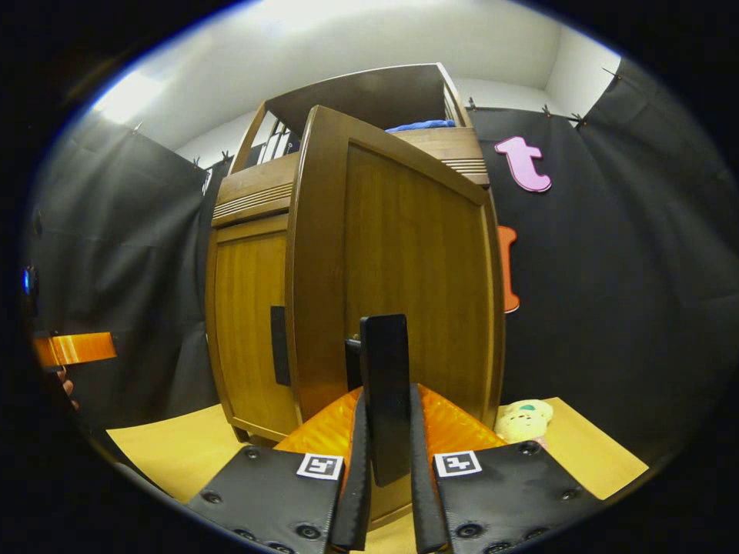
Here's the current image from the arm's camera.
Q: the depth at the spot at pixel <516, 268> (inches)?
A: 26.7 in
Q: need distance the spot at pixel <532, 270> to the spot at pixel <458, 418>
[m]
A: 0.746 m
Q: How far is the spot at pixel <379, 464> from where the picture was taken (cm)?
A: 9.6 cm
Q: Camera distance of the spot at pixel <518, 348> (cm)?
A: 65.3 cm
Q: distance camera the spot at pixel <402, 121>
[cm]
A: 73.3 cm
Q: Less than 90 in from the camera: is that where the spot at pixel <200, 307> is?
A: yes
